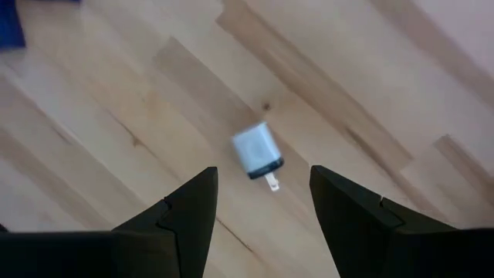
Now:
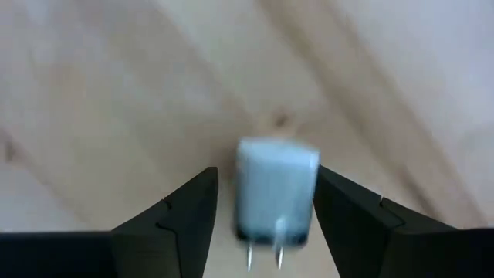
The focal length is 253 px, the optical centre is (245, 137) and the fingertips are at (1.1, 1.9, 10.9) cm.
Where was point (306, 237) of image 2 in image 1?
[283, 161]
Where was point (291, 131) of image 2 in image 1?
[273, 111]
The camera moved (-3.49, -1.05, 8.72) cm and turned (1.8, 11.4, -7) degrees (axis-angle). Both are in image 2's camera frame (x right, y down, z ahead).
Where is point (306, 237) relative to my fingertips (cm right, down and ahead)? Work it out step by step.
Match in image 1: (283, 161)
Lens distortion: small
Corrected for the turn = (283, 161) rotated by (-1.8, -11.4, 7) degrees = (229, 170)
Shift in x = 229 - 306 = -77 px
Pixels from centre = 229 - 245 = -16 px
Depth = (focal length · move right - pixels from centre · move ahead) / shift = (253 · (-3.49) - (-16) · 8.72) / (-77) = (-882.97 - (-139.52)) / (-77) = -743.45 / (-77) = 9.7 cm
Right of the camera = (x - centre x) · depth / focal length = (306 - 245) · 9.7 / 253 = 2.3 cm
Down from the camera = (y - centre y) · depth / focal length = (237 - 137) · 9.7 / 253 = 3.8 cm
Offset = (right, down, depth) - fingertips = (2.3, 3.8, 9.7) - (1.1, 1.9, 10.9) = (1.2, 1.9, -1.2) cm
Between the fingers? maybe
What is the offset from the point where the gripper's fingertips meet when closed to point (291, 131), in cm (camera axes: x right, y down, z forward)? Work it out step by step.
Match in image 1: (273, 111)
Lens distortion: small
Corrected for the turn = (273, 111) rotated by (-1.8, -11.4, 7) degrees = (225, 120)
Shift in x = 225 - 291 = -66 px
Pixels from centre = 225 - 245 = -20 px
Depth = (focal length · move right - pixels from centre · move ahead) / shift = (253 · (-3.49) - (-20) · 8.72) / (-66) = (-882.97 - (-174.4)) / (-66) = -708.57 / (-66) = 10.7 cm
Right of the camera = (x - centre x) · depth / focal length = (291 - 245) · 10.7 / 253 = 1.9 cm
Down from the camera = (y - centre y) · depth / focal length = (131 - 137) · 10.7 / 253 = -0.3 cm
Offset = (right, down, depth) - fingertips = (1.9, -0.3, 10.7) - (1.1, 1.9, 10.9) = (0.8, -2.2, -0.2) cm
Between the fingers? no
